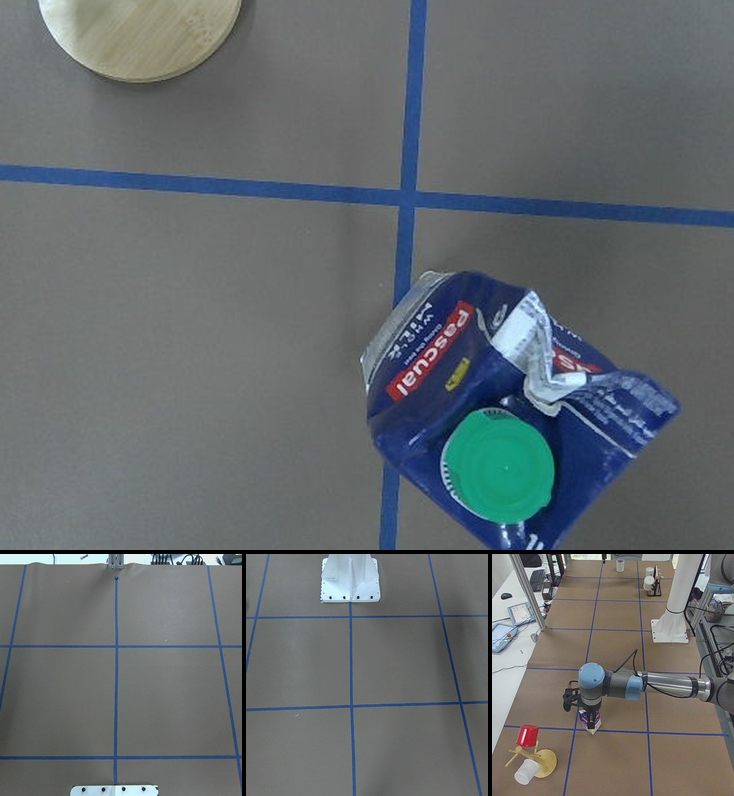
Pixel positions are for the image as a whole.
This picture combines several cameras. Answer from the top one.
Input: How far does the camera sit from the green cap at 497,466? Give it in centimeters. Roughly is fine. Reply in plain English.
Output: In this image, the depth of the green cap at 497,466 is roughly 18 centimeters.
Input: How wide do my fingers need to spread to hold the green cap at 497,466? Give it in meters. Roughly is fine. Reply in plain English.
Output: To grasp the green cap at 497,466, the gripper must open about 0.03 meters.
